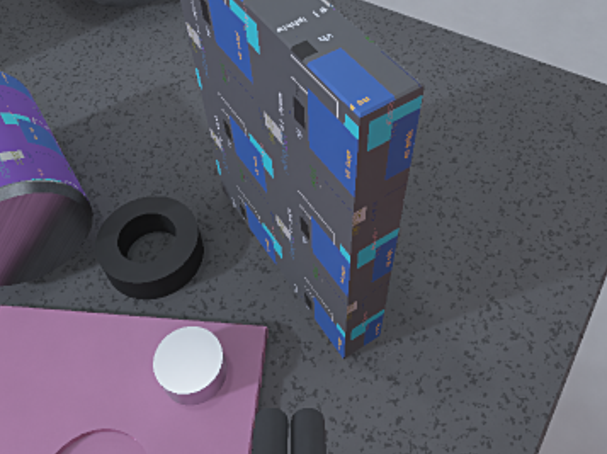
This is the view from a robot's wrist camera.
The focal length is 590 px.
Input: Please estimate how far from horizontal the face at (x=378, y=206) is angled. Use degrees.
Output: 90
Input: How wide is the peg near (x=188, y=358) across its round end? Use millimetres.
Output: 32
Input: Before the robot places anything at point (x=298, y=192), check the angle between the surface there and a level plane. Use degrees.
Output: 90
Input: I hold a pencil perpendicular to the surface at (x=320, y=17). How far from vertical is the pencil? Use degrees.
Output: 0
